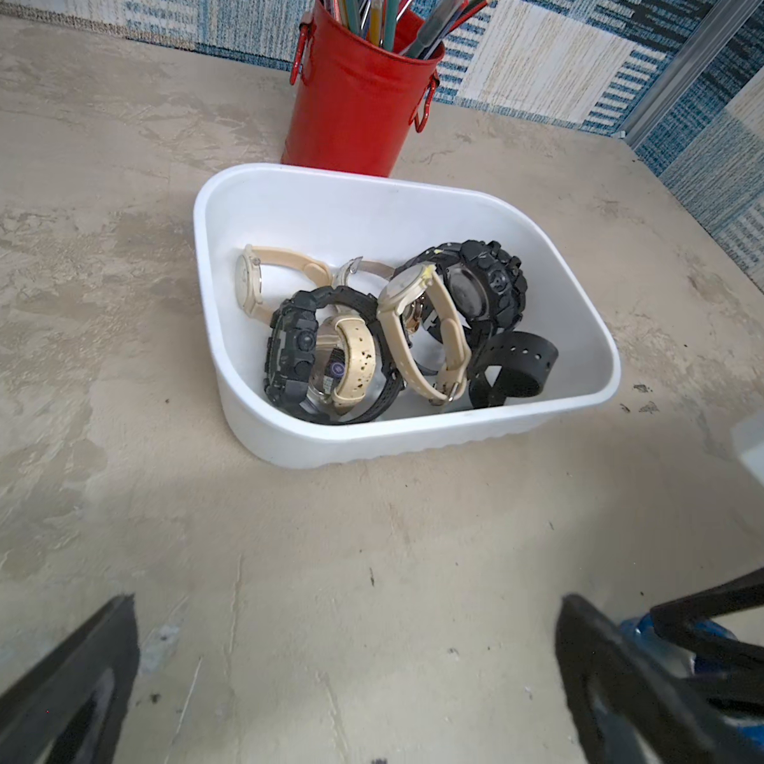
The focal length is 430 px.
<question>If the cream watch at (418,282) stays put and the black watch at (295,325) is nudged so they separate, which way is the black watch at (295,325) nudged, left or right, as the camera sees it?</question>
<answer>left</answer>
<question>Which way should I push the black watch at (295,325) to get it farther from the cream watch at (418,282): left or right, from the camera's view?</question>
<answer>left</answer>
